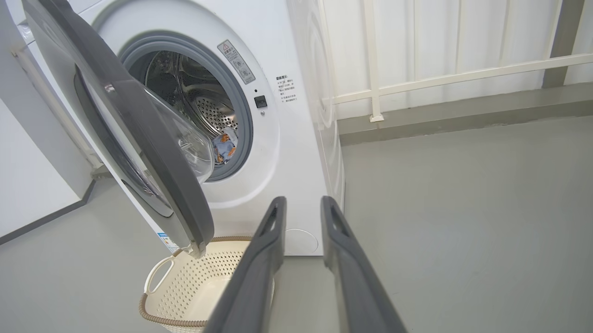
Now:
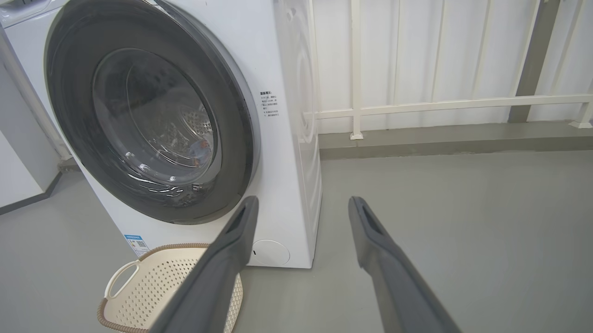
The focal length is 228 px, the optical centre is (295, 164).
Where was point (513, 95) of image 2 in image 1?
[547, 57]
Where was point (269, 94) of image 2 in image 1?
[286, 78]
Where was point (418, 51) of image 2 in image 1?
[437, 20]
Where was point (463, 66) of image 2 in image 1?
[488, 31]
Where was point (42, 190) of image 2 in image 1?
[79, 198]
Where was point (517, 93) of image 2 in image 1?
[551, 54]
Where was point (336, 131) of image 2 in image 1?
[354, 115]
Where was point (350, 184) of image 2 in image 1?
[374, 168]
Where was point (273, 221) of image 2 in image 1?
[299, 210]
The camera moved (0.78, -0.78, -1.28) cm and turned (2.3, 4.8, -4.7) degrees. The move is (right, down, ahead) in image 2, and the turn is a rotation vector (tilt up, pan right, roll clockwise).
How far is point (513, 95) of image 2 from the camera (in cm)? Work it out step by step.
Match in image 1: (547, 57)
Lens distortion: too large to triangulate
Depth ≈ 108.2 cm
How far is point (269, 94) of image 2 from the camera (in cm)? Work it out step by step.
Match in image 1: (286, 78)
Lens distortion: small
With the camera's turn undone = (286, 78) rotated by (-2.3, -4.8, 4.7) degrees = (274, 87)
Shift in y = 87 - 94 = -7 px, too small to triangulate
Depth ≈ 40.6 cm
